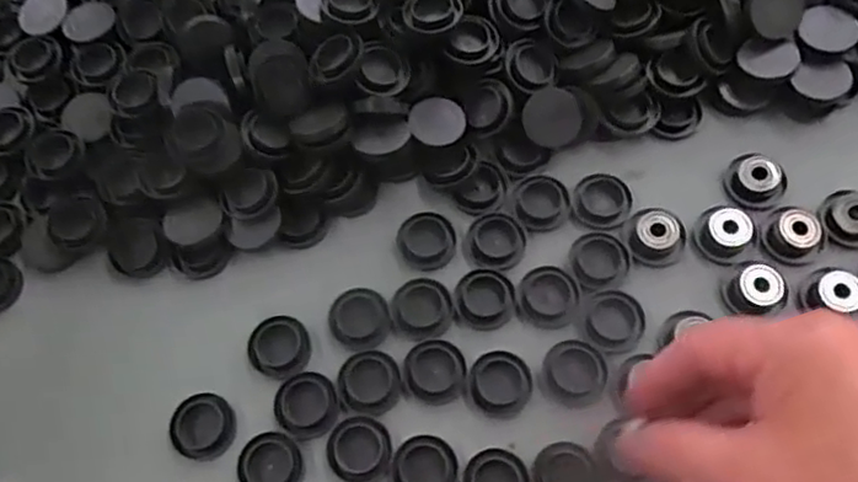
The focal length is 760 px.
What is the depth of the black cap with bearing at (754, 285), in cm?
39.1
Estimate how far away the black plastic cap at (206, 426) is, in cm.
38.1
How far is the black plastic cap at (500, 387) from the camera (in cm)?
38.4
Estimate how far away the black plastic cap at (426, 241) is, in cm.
41.3
